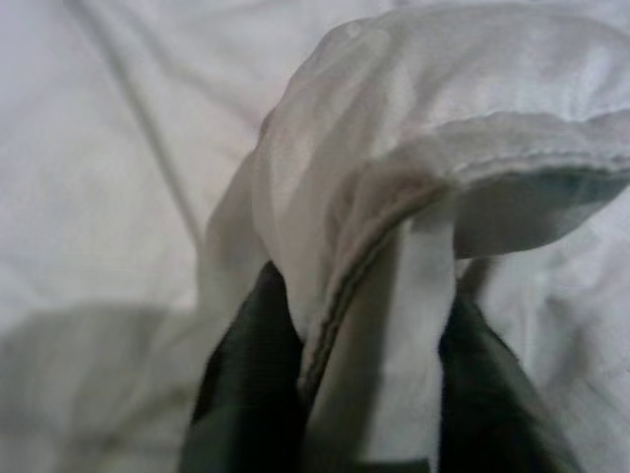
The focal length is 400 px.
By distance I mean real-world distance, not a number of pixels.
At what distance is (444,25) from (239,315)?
0.067 meters

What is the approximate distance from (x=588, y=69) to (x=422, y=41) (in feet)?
0.095

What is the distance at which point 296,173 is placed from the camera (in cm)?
7.5

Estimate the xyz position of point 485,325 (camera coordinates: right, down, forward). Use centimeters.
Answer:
(2.9, 1.6, 6.7)

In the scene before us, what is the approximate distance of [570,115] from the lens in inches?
2.56

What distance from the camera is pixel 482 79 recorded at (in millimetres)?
64

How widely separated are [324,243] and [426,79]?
0.032 m

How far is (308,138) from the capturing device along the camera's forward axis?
7.9 cm

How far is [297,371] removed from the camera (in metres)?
0.061

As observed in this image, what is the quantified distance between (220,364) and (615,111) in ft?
0.243

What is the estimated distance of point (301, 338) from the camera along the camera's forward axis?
65 mm

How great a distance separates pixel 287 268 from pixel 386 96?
3.4 cm

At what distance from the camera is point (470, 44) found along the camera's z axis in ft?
0.227

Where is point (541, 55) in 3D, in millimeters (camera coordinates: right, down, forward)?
(41, -32, 70)

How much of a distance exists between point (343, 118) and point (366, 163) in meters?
0.015

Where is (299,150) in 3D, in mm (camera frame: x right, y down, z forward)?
(-3, -17, 78)

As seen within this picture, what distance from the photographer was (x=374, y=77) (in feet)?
0.231

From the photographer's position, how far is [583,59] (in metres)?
0.070
